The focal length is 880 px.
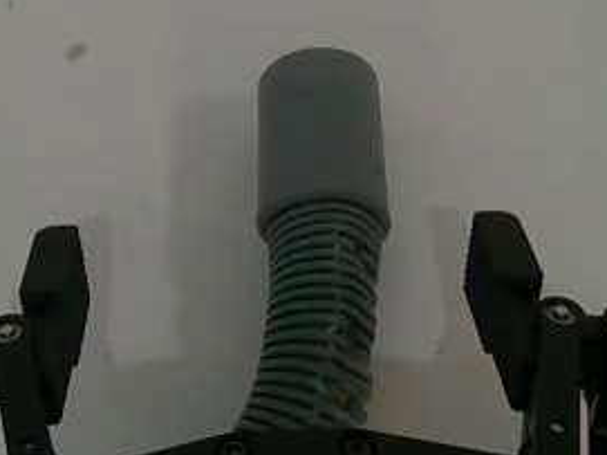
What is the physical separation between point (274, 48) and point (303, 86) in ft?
0.142

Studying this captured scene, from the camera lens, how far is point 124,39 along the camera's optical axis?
0.224 m

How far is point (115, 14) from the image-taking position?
22.7 centimetres

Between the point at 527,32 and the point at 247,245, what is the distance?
8.8 cm

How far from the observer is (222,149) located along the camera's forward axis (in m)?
0.208

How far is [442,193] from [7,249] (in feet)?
0.327

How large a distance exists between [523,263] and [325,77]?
54 mm

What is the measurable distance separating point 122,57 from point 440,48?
8.0 cm

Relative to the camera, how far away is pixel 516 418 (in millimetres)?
178

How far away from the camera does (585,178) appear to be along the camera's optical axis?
20.0 centimetres

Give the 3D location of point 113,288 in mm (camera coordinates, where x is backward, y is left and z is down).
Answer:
(-194, 42, 13)

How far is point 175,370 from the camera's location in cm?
18.6

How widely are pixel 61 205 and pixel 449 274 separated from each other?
9.0 centimetres

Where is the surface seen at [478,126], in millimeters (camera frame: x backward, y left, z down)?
(-207, -40, -24)

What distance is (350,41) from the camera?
21.9 cm

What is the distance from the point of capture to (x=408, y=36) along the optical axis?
21.9 cm

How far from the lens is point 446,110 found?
0.209 m

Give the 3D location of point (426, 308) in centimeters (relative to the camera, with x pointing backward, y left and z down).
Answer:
(-18.9, -2.6, 1.7)
